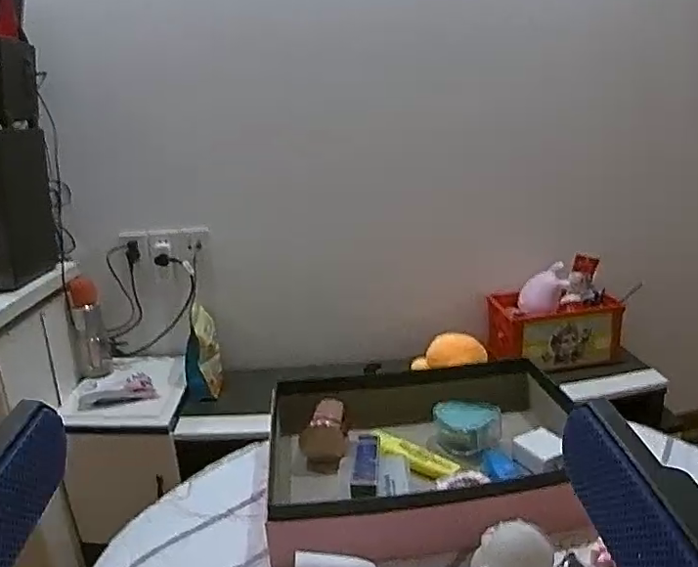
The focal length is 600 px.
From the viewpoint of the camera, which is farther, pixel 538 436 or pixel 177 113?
pixel 177 113

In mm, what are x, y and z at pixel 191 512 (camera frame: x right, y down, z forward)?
(-132, 199, 479)

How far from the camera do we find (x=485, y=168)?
61.23 inches

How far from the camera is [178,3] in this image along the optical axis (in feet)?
4.56

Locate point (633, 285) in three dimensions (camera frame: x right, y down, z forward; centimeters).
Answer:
(85.7, 2.1, 166.9)

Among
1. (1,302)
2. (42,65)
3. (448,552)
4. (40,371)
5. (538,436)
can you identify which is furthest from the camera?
(42,65)

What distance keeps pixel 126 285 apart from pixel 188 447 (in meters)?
0.51

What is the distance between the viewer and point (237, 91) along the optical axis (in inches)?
57.38

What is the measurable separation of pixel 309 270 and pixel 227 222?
0.25 meters

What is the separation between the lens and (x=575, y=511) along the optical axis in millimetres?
427

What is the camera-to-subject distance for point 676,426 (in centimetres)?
134.0

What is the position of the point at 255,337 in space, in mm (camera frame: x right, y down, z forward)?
(-250, 148, 1611)

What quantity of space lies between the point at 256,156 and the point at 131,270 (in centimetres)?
44.9

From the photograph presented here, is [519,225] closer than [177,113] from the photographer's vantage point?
No

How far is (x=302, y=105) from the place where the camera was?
1479 mm

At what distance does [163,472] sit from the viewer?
1254 mm

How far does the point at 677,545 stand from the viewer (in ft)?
0.23

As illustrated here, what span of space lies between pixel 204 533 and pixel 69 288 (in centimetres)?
113.3

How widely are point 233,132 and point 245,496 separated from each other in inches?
45.13

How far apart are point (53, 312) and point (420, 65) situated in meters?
1.11

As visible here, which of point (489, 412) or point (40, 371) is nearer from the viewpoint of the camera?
point (489, 412)

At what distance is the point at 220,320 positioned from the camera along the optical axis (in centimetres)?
159.1

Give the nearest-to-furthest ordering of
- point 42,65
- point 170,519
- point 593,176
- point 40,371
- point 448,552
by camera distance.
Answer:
point 448,552 → point 170,519 → point 40,371 → point 42,65 → point 593,176
